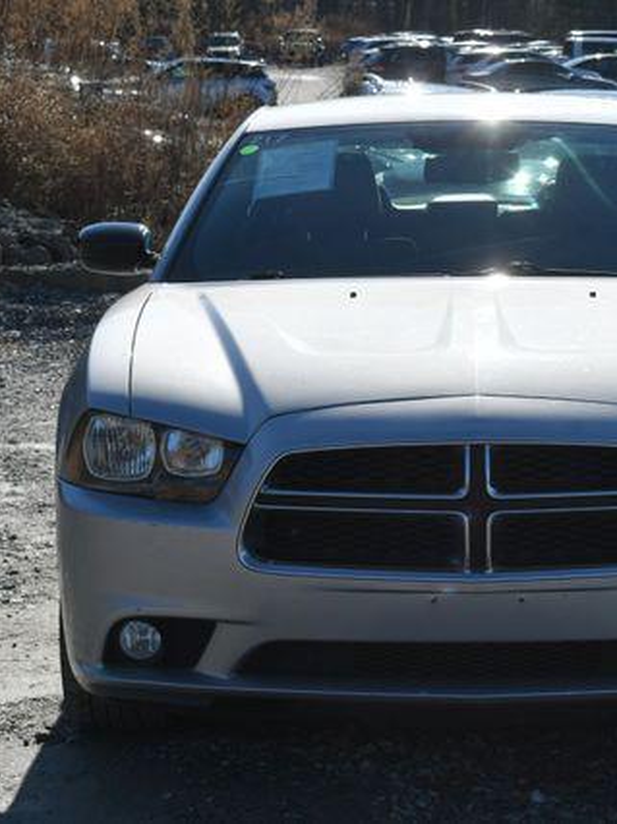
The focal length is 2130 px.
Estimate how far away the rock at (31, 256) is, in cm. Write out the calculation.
Opposite edges: (5, 255), (51, 255)
Actual size ≈ 31.6 cm
Size in pixels = 51 - 5 = 46 px
Distance = focal length · actual size / size in pixels = 2130 · 31.6 / 46 = 1463.2 cm
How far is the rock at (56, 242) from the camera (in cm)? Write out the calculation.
Opposite edges: (30, 239), (75, 239)
Actual size ≈ 31.3 cm
Size in pixels = 75 - 30 = 45 px
Distance = focal length · actual size / size in pixels = 2130 · 31.3 / 45 = 1481.5 cm
